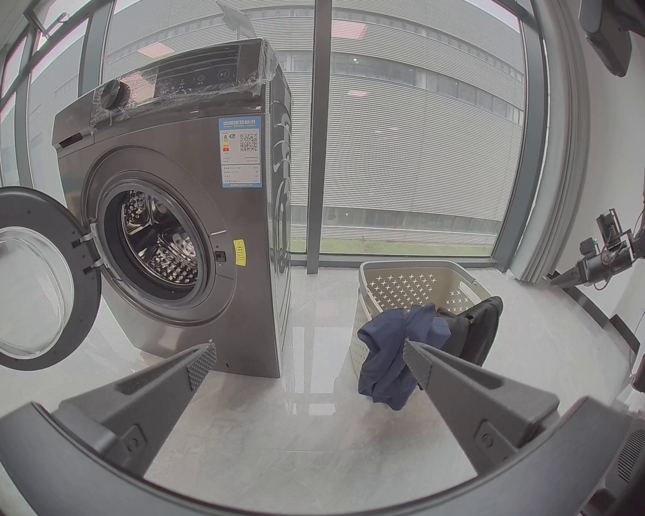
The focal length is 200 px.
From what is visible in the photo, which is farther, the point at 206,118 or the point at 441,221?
the point at 441,221

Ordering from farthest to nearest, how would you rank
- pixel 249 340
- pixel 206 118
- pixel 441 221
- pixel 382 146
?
pixel 441 221, pixel 382 146, pixel 249 340, pixel 206 118

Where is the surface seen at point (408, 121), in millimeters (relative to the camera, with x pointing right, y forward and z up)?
(486, 918, 736)

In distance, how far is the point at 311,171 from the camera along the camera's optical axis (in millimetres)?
885

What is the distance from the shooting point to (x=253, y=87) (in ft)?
0.705

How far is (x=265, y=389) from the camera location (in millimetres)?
573

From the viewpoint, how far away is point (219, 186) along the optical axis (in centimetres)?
29.4

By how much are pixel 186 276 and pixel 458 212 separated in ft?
5.074

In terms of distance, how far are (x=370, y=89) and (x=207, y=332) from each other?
4.143ft

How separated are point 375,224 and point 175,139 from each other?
1.129 m

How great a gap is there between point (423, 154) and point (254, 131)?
1.105 meters

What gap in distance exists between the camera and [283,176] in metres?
0.460

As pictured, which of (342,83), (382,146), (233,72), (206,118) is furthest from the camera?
(382,146)

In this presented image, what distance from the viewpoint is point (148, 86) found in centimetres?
18.7

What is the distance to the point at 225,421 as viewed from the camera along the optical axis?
0.459 metres

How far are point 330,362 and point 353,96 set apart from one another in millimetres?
1224

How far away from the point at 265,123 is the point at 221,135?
0.236 feet

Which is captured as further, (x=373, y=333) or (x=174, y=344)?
(x=174, y=344)

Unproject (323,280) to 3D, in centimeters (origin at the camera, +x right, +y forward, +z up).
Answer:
(0.6, 113.4, -12.6)

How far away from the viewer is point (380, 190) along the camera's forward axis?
1.114 metres

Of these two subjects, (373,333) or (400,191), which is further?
(400,191)

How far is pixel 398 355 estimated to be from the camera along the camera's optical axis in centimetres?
39.8

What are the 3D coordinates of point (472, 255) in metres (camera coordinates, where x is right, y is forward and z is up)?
(1.197, 1.404, 0.001)
